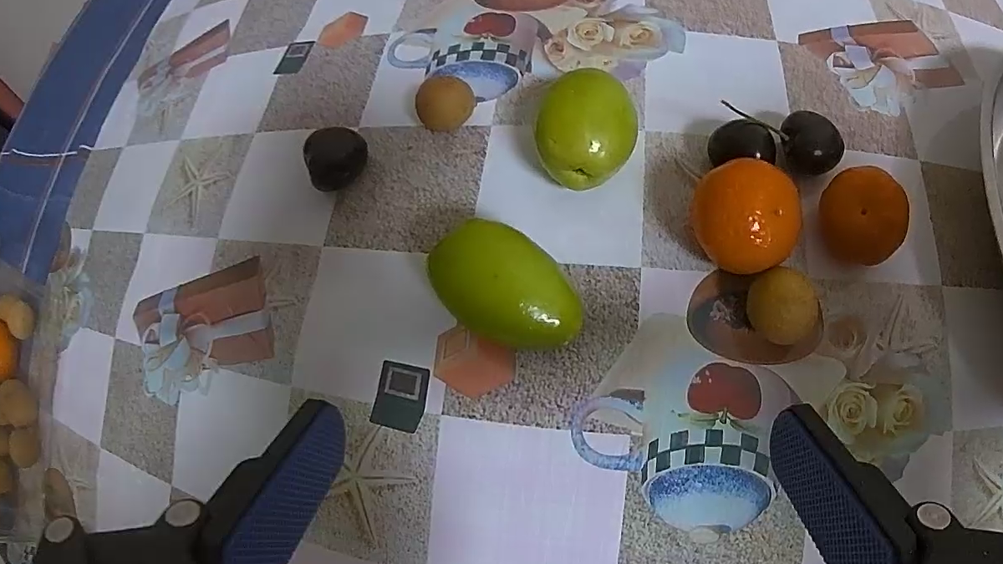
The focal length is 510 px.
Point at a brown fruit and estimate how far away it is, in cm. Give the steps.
Pixel: (444, 101)
Opposite edges: (414, 102), (475, 102)
Size in the image = 475 − 414 = 61 px
Real size ≈ 2.6 cm
Depth = focal length × real size ÷ size in the image = 510 × 2.6 ÷ 61 = 21.7 cm
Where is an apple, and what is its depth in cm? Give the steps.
Pixel: (588, 116)
Opposite edges: (535, 144), (635, 111)
Size in the image = √((635 − 535)² + (144 − 111)²) = 105 px
Real size ≈ 3.9 cm
Depth = focal length × real size ÷ size in the image = 510 × 3.9 ÷ 105 = 18.9 cm
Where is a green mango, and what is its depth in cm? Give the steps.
Pixel: (504, 290)
Opposite edges: (448, 233), (561, 345)
Size in the image = √((561 − 448)² + (345 − 233)²) = 159 px
Real size ≈ 5.1 cm
Depth = focal length × real size ÷ size in the image = 510 × 5.1 ÷ 159 = 16.4 cm
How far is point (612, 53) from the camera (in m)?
0.228
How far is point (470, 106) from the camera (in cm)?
21.1
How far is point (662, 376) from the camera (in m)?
0.174
